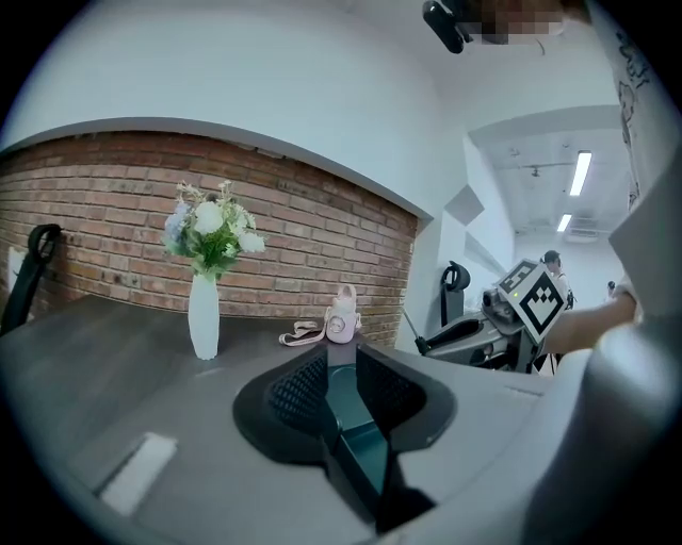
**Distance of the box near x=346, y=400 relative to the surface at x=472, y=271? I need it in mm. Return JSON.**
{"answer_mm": 2195}

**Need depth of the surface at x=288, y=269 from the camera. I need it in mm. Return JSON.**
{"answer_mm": 647}

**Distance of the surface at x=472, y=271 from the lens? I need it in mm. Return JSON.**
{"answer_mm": 1697}

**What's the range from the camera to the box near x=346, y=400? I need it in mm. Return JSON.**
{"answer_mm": 219}

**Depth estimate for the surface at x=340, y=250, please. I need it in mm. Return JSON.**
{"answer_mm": 762}

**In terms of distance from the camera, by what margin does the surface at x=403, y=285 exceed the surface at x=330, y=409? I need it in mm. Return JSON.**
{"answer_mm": 839}

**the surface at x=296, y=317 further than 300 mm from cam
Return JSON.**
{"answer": true}

